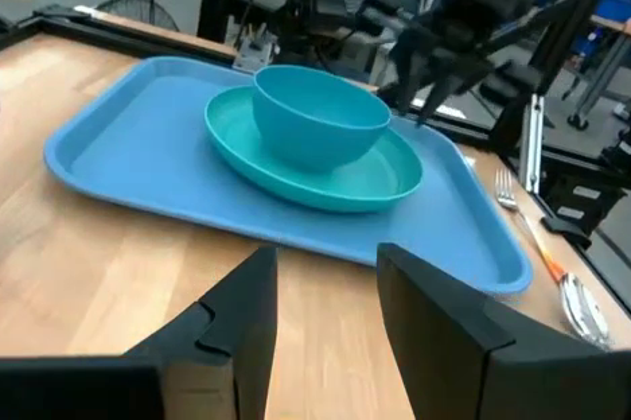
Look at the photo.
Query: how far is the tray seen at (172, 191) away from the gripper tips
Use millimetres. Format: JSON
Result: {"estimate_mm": 307}
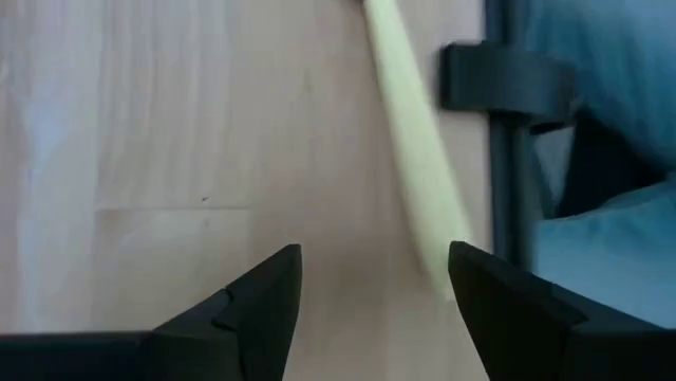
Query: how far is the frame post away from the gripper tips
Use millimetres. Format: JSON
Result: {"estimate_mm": 78}
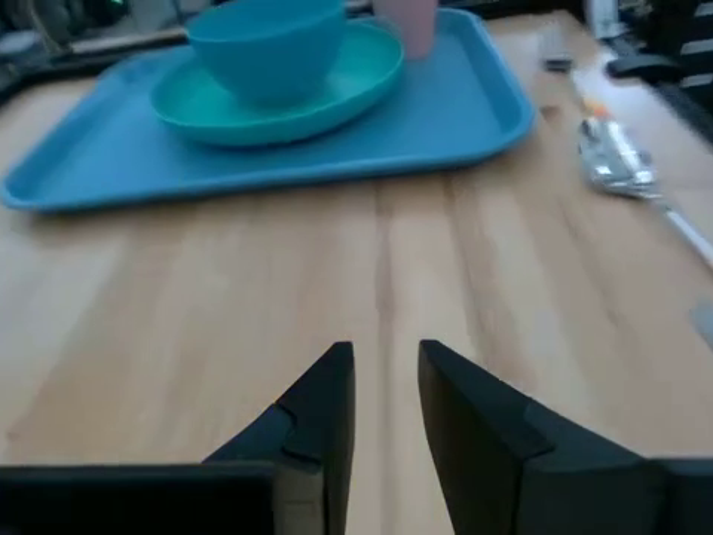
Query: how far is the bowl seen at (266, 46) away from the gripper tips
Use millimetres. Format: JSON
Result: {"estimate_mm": 352}
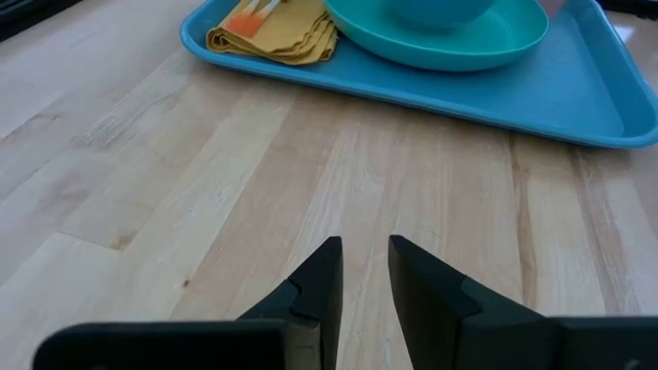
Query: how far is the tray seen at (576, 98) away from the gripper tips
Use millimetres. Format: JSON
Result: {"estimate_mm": 333}
